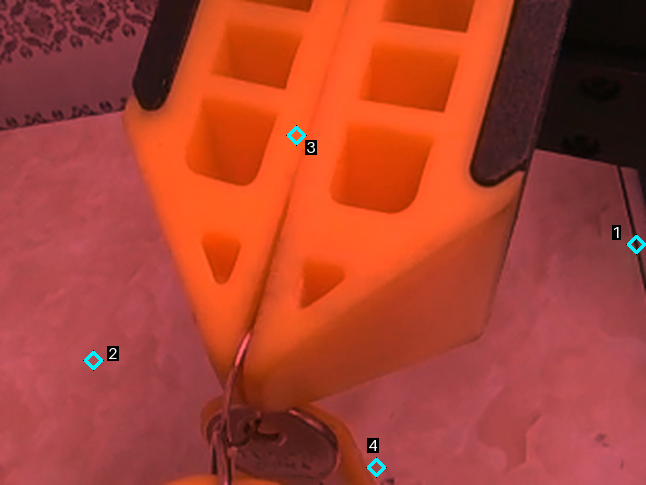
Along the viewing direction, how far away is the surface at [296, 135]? Depth: 9.9 cm.
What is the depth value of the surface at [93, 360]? Maybe 51.0 cm.
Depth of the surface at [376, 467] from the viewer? Its depth is about 40.9 cm.
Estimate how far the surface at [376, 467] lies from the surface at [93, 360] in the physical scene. Around 20.3 cm.
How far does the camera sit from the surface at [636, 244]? It's about 47.6 cm away.
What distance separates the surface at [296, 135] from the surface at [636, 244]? Roughly 41.7 cm.
